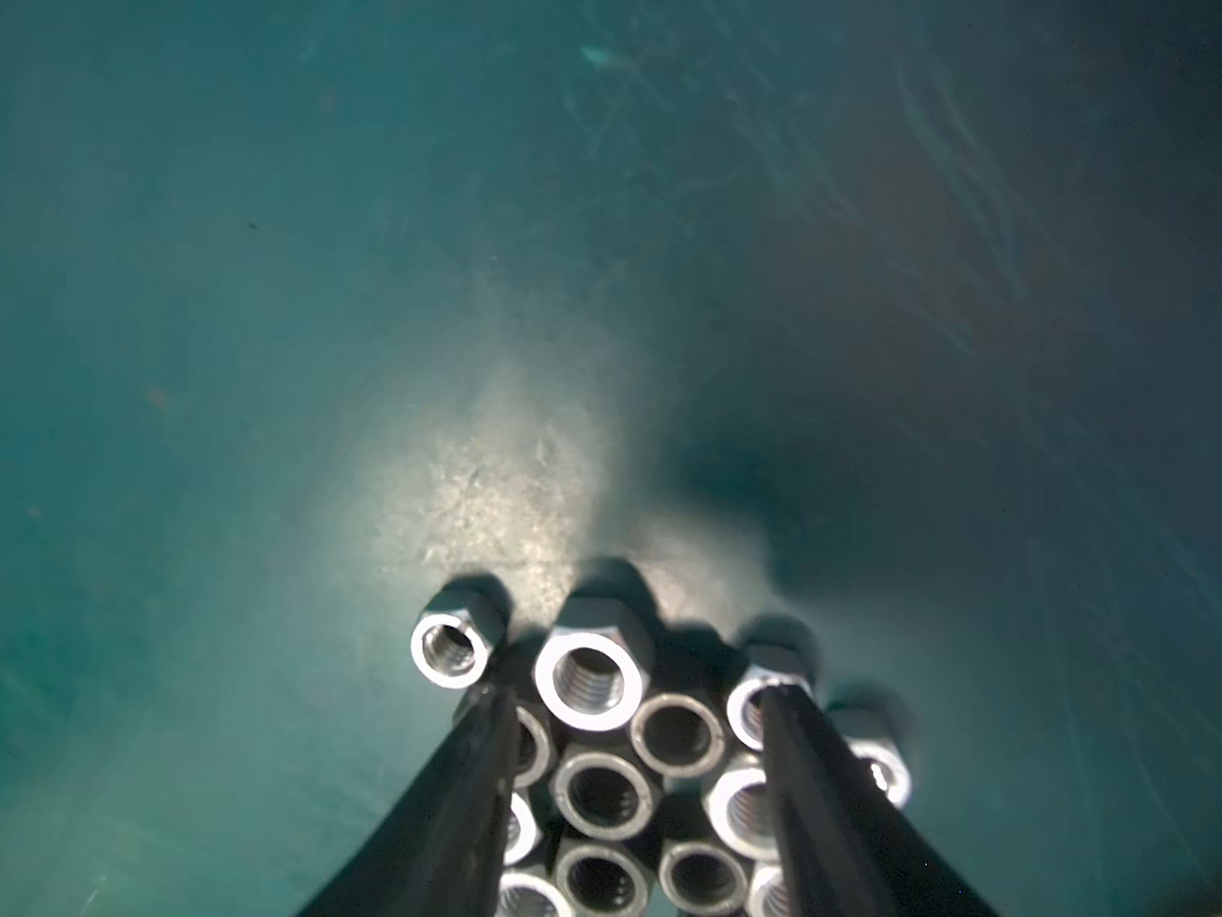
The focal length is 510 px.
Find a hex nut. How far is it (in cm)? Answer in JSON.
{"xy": [595, 660], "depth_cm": 11.9}
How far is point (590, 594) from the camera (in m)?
0.12
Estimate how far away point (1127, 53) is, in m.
0.08
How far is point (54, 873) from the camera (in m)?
0.17
